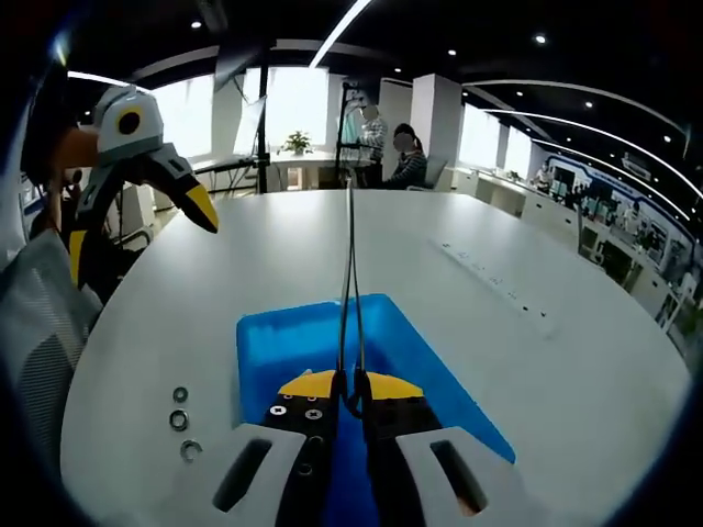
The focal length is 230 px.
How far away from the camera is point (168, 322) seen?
0.646ft

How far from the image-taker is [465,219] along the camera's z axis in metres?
0.612

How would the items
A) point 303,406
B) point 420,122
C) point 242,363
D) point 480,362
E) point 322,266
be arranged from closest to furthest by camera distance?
point 303,406
point 242,363
point 480,362
point 322,266
point 420,122

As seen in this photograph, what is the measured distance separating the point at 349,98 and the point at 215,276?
1.987 metres

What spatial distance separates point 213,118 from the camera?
2962 millimetres

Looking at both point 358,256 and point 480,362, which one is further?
point 358,256

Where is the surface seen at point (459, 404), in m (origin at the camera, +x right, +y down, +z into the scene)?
(0.064, 0.081, 0.111)

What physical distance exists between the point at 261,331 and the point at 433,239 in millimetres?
381

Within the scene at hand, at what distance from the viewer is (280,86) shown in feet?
9.932

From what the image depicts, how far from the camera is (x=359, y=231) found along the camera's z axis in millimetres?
453

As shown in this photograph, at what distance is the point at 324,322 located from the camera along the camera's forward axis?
178 millimetres

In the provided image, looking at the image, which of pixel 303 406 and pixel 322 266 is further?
pixel 322 266

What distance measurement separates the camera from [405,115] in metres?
3.898

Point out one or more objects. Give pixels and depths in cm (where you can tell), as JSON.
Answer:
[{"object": "tweezers", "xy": [353, 275]}, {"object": "white power strip", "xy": [494, 286], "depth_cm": 31.0}, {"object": "container", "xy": [287, 352], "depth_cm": 17.5}]

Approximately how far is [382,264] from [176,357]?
11.60 inches

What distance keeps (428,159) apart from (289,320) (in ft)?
7.566

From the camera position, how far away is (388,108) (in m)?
3.750

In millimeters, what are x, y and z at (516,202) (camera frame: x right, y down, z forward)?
(2308, -932, 2588)
